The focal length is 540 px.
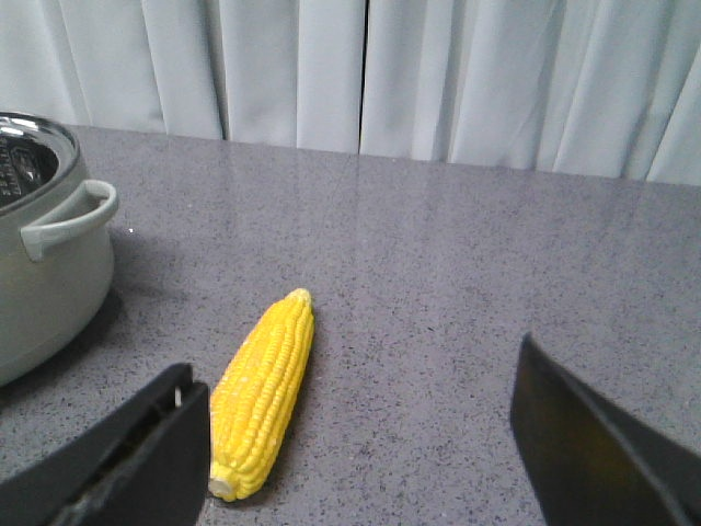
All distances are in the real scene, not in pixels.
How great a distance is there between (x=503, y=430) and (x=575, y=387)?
0.302m

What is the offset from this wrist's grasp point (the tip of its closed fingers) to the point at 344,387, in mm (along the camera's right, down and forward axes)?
(-5, 69, 281)

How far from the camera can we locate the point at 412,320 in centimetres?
46.3

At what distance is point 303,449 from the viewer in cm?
35.1

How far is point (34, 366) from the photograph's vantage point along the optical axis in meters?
0.377

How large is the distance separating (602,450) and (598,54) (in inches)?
26.48

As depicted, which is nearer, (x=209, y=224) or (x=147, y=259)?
(x=147, y=259)

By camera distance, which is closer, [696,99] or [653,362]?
[653,362]

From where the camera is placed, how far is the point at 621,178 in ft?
2.400

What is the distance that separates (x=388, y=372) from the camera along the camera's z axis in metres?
0.411

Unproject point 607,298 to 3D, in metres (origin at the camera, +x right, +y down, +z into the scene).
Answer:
(0.240, 0.045, 0.502)

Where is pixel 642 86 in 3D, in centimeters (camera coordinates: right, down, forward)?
(35.6, -19.8, 65.6)

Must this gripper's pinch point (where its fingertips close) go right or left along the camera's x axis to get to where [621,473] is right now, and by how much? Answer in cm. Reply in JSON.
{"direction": "right", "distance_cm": 3.4}

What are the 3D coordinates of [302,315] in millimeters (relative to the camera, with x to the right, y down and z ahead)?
(-34, 49, 412)

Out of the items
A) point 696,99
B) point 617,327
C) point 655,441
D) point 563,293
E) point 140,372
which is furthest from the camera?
point 696,99

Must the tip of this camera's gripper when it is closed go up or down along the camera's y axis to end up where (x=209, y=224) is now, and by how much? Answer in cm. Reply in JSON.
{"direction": "up", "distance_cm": 6.0}

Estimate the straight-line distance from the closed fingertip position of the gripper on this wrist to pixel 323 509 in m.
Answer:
0.235

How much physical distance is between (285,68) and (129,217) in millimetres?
293

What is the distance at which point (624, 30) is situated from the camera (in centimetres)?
62.6

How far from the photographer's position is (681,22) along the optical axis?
0.618 m

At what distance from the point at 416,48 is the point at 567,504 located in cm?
66.3

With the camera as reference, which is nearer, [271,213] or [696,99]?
[271,213]

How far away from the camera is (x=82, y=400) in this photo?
14.84 inches

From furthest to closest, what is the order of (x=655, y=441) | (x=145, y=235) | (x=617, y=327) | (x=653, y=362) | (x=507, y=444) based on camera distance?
1. (x=145, y=235)
2. (x=617, y=327)
3. (x=653, y=362)
4. (x=507, y=444)
5. (x=655, y=441)

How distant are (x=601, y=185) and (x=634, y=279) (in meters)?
0.219

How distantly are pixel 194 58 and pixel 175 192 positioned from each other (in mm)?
204

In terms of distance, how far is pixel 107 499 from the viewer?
2.92 inches
